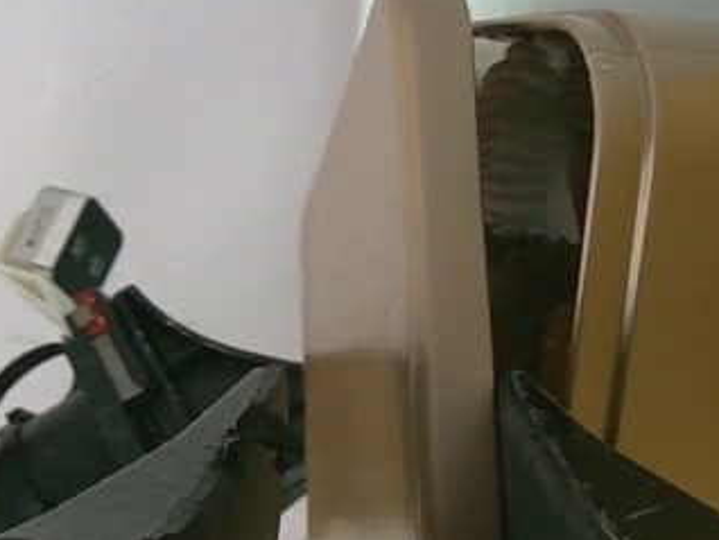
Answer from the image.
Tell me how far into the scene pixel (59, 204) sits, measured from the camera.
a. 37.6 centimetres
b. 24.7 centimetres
a
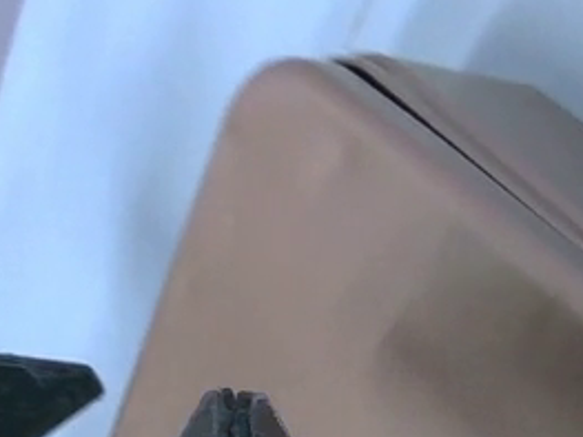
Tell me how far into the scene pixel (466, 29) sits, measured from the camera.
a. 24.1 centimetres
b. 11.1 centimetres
a
